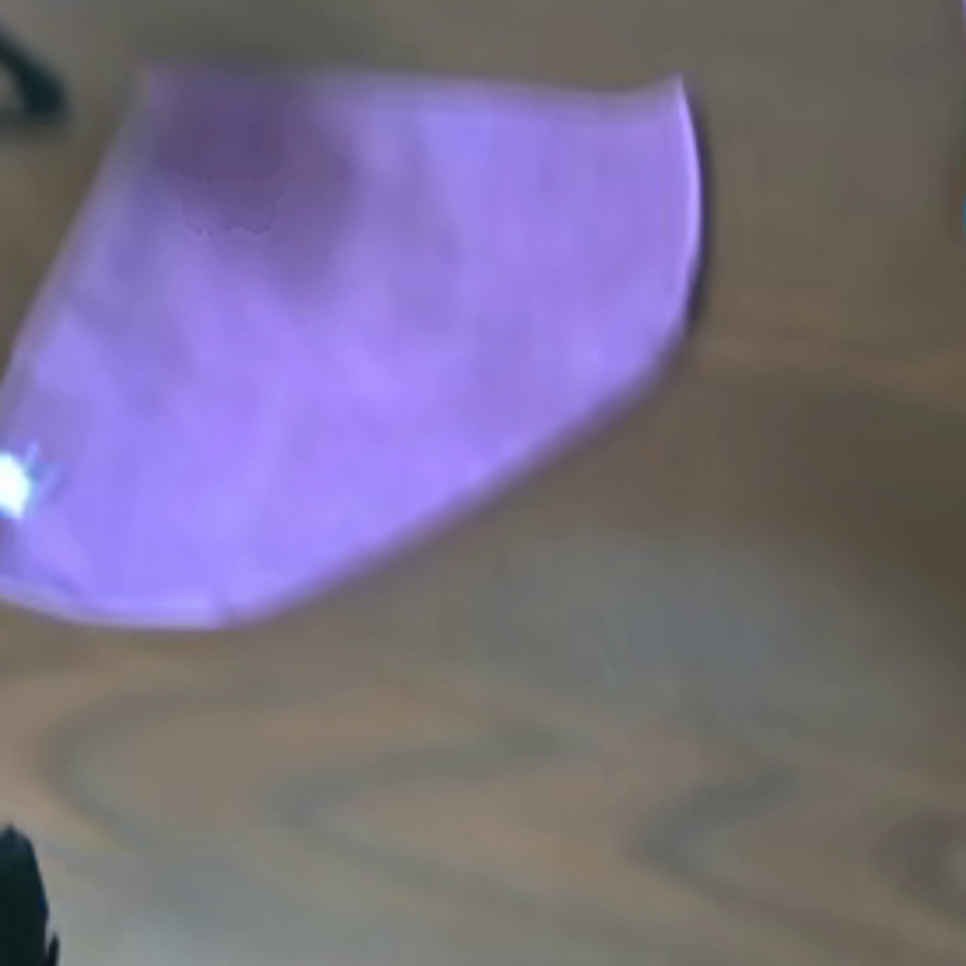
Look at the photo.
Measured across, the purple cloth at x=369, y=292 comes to two hundred ninety-six millimetres.
